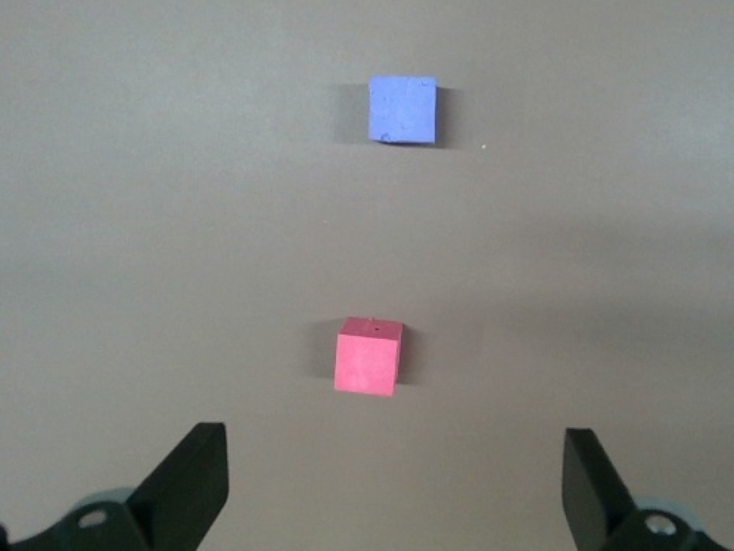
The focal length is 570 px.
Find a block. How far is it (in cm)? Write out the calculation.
Location: (370, 342)
Endpoints: (362, 393), (372, 318)
Apparent size = sqrt((372 - 362)^2 + (393 - 318)^2) = 76 px
Actual size ≈ 7.8 cm
Distance from the camera = focal length * actual size / apparent size = 570 * 7.8 / 76 = 58.5 cm
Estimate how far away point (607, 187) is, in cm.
59.1
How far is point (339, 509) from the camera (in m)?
0.654
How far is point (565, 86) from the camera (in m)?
0.575
